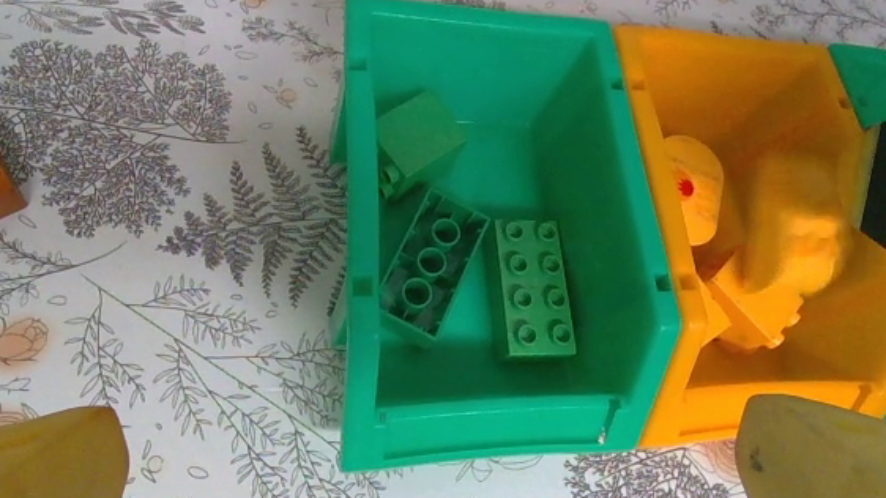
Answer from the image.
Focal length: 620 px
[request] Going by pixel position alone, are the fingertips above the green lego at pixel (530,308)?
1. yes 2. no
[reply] 2
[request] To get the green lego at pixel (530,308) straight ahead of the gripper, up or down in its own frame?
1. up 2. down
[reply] 2
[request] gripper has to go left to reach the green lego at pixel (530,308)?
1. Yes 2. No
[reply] 2
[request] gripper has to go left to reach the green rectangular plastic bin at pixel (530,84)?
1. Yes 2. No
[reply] 2
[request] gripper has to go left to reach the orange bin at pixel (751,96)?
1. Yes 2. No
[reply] 2
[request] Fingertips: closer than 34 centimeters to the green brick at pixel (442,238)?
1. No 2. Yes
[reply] 2
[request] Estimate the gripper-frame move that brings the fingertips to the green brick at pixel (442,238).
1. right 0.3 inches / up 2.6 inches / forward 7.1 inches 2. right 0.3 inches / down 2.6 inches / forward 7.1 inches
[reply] 2
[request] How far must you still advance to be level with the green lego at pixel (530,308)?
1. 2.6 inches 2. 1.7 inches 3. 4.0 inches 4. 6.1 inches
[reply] 4
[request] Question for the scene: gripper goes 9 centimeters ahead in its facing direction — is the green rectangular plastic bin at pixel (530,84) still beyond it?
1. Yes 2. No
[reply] 1
